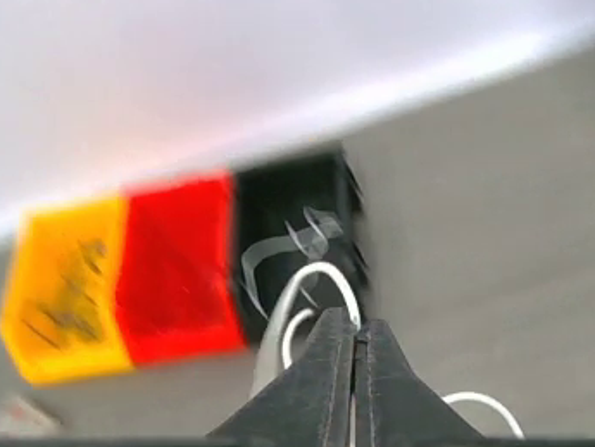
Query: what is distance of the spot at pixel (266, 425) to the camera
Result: 8.5 centimeters
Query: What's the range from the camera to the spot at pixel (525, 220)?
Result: 65.4 centimeters
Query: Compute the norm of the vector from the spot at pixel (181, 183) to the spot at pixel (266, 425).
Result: 64.8 centimeters
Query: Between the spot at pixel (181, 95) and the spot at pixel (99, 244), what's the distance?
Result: 19.1 centimeters
